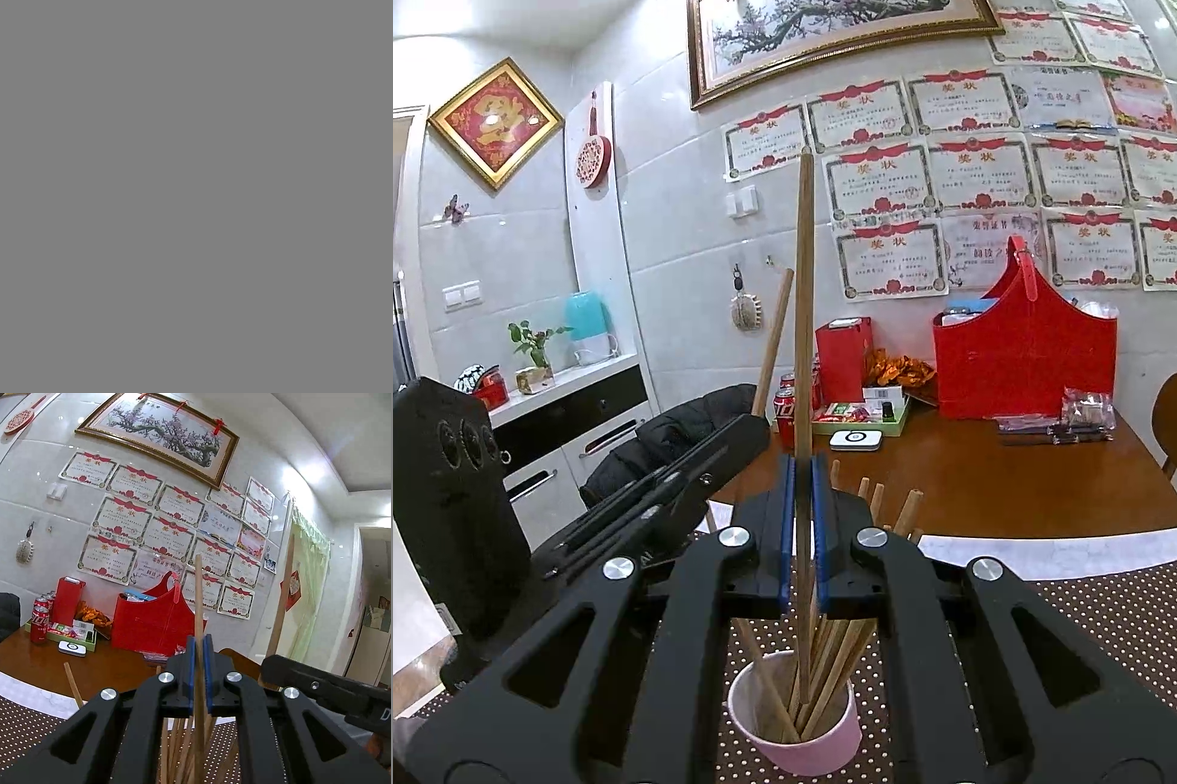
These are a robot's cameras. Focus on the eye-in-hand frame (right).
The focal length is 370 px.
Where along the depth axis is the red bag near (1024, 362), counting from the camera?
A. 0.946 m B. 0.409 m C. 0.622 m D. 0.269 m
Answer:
C.
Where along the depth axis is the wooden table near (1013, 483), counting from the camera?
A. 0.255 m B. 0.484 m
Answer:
B.
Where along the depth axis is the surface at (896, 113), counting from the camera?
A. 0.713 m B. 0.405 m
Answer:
A.
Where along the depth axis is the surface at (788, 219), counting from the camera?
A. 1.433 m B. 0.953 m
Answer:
B.
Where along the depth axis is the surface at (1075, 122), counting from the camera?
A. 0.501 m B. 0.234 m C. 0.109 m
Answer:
A.
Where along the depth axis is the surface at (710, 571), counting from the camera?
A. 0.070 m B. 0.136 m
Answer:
A.
